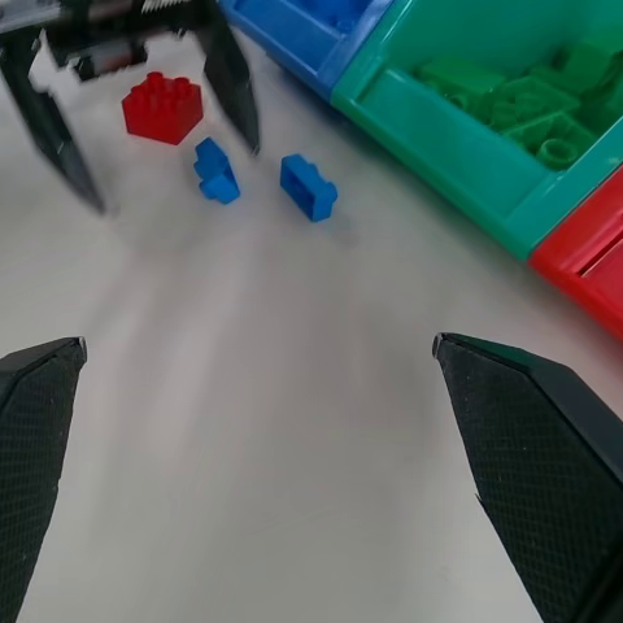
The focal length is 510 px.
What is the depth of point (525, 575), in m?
0.072
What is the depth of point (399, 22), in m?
0.214
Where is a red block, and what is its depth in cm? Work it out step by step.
Position in the image: (161, 105)
Opposite edges: (124, 100), (202, 115)
Apparent size = √((202 - 124)² + (115 - 100)²) = 79 px
Real size ≈ 4.1 cm
Distance from the camera = focal length · real size / apparent size = 510 · 4.1 / 79 = 26.5 cm
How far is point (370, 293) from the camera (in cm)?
19.8
